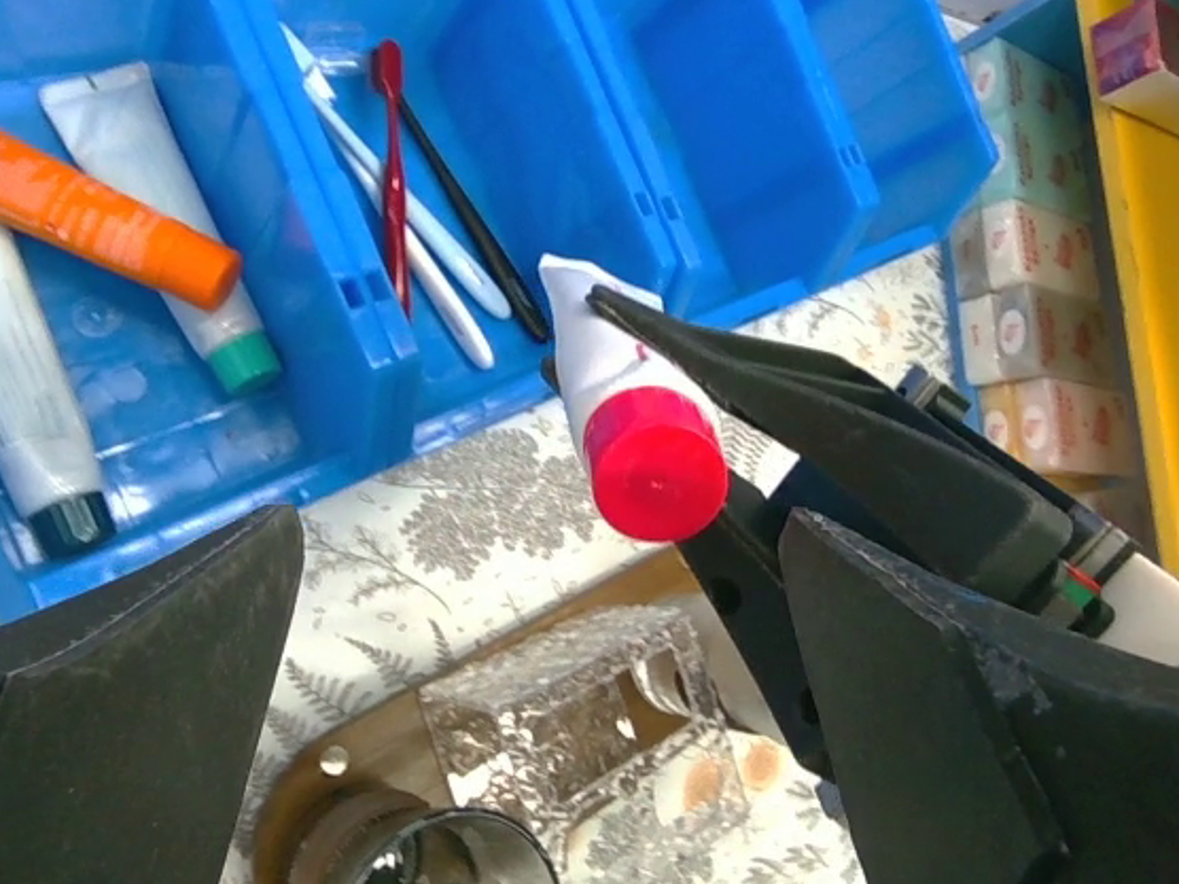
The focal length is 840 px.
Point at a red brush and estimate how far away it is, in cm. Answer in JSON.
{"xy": [389, 71], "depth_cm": 42.2}
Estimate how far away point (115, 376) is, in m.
0.362
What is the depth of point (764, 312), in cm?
50.2
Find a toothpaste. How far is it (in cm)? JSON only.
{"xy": [643, 425], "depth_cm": 15.5}
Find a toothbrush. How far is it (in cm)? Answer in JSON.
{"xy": [435, 238], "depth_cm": 44.0}
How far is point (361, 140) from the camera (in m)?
0.423
